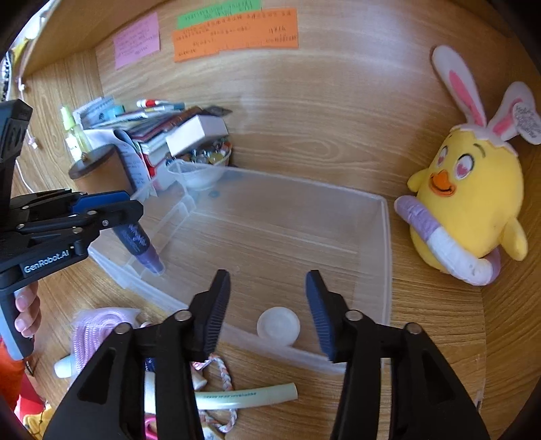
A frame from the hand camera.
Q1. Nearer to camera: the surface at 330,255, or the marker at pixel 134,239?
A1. the marker at pixel 134,239

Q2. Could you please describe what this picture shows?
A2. A clear plastic bin sits on a wooden surface with black gripper fingers in front of it, a yellow plush toy with bunny ears to the right, and assorted small items around it.

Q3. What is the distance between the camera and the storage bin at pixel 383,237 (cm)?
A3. 15.1cm

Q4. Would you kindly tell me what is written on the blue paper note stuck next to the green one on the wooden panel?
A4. The larger note next to the green one is actually orange, not blue.

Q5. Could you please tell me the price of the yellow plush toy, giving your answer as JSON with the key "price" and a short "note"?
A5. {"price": null, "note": "The price can't be told from the photo."}

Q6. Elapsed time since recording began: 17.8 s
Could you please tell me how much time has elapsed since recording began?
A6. 17.8 s

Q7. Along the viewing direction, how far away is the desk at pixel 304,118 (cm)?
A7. 27.1cm

